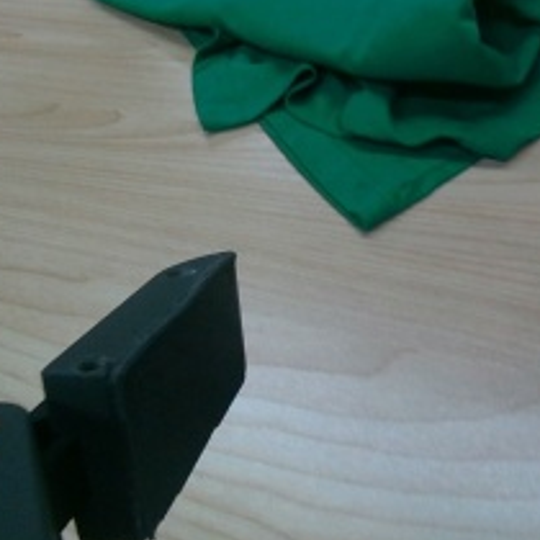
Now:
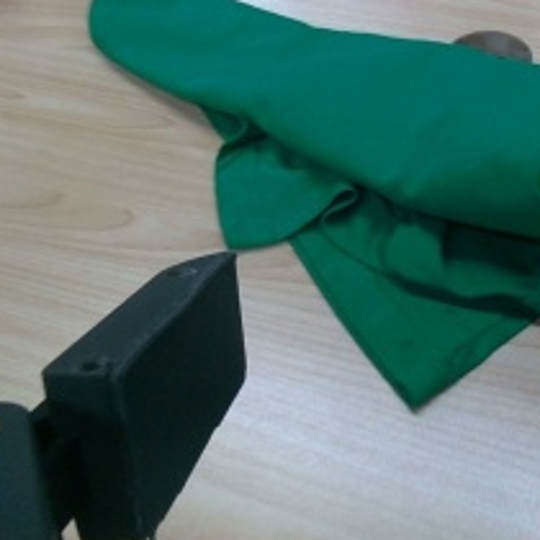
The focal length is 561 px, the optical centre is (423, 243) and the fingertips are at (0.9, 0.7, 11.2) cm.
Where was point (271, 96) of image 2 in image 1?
[237, 0]
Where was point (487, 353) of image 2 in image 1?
[431, 189]
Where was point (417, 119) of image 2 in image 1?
out of view
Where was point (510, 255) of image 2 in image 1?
[451, 110]
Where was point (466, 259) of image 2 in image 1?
[412, 116]
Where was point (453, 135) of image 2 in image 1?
[390, 0]
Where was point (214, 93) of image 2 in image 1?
[188, 7]
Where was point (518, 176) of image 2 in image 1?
[441, 14]
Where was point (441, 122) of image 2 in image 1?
out of view
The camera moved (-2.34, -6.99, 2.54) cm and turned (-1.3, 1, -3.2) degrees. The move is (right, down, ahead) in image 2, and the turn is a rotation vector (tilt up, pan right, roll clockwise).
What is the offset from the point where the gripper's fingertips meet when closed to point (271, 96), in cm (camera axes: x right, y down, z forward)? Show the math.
Same point in image 1: (237, 0)
Lens distortion: small
Corrected for the turn = (237, 0) rotated by (1.3, -1, 3.2) degrees = (239, -27)
Parallax in y = -27 - 96 = -123 px
Pixels from centre = -27 - 243 = -270 px
Depth = (focal length · move down - pixels from centre · move ahead) / parallax = (561 · (-6.99) - (-270) · 2.54) / (-123) = (-3921.39 - (-685.8)) / (-123) = -3235.59 / (-123) = 26.3 cm
Right of the camera = (x - centre x) · depth / focal length = (271 - 423) · 26.3 / 561 = -7.1 cm
Down from the camera = (y - centre y) · depth / focal length = (96 - 243) · 26.3 / 561 = -6.9 cm
Offset = (right, down, depth) - fingertips = (-7.1, -6.9, 26.3) - (0.9, 0.7, 11.2) = (-8.0, -7.6, 15.1) cm
Between the fingers? no
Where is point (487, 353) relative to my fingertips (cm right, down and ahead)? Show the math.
Same point in image 1: (431, 189)
Lens distortion: small
Corrected for the turn = (431, 189) rotated by (1.3, -1, 3.2) degrees = (425, 176)
Parallax in y = 176 - 353 = -177 px
Pixels from centre = 176 - 243 = -67 px
Depth = (focal length · move down - pixels from centre · move ahead) / parallax = (561 · (-6.99) - (-67) · 2.54) / (-177) = (-3921.39 - (-170.18)) / (-177) = -3751.21 / (-177) = 21.2 cm
Right of the camera = (x - centre x) · depth / focal length = (487 - 423) · 21.2 / 561 = 2.4 cm
Down from the camera = (y - centre y) · depth / focal length = (353 - 243) · 21.2 / 561 = 4.2 cm
Offset = (right, down, depth) - fingertips = (2.4, 4.2, 21.2) - (0.9, 0.7, 11.2) = (1.5, 3.5, 10.0) cm
Between the fingers? no
